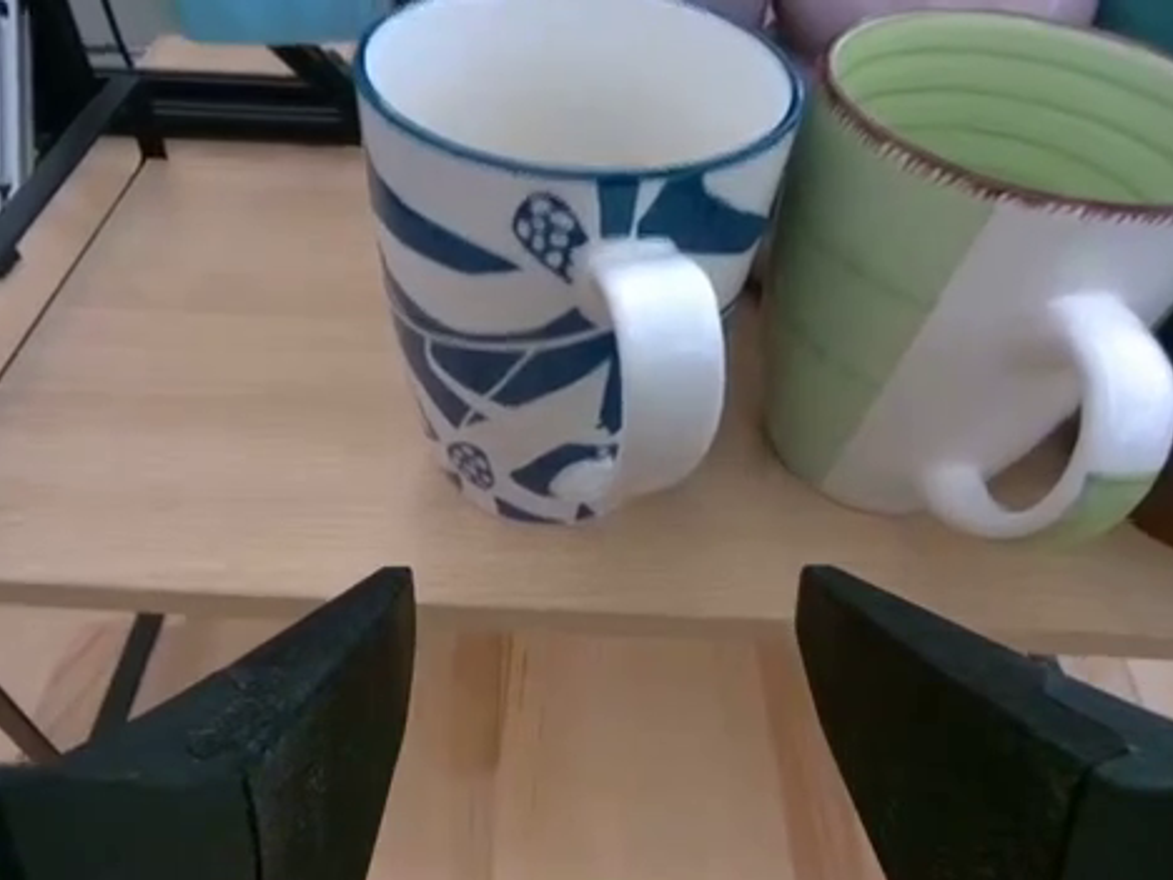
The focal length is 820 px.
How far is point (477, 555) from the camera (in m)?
0.213
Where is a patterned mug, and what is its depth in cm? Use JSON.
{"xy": [547, 277], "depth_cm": 14.4}
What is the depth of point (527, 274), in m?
0.144
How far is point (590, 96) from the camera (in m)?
0.192
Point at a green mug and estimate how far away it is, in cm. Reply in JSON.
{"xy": [1023, 277], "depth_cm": 14.8}
